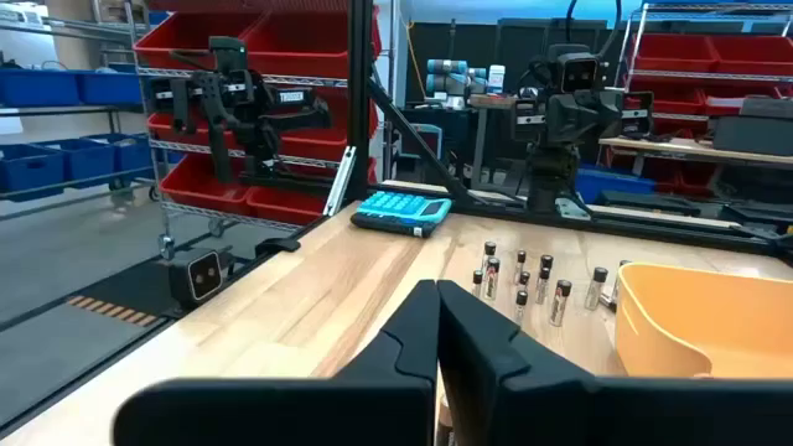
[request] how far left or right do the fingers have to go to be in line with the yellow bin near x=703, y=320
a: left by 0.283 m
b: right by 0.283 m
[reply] b
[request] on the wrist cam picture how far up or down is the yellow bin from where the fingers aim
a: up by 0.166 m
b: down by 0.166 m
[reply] b
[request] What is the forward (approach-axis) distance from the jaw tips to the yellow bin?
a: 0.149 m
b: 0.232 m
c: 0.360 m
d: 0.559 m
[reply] b
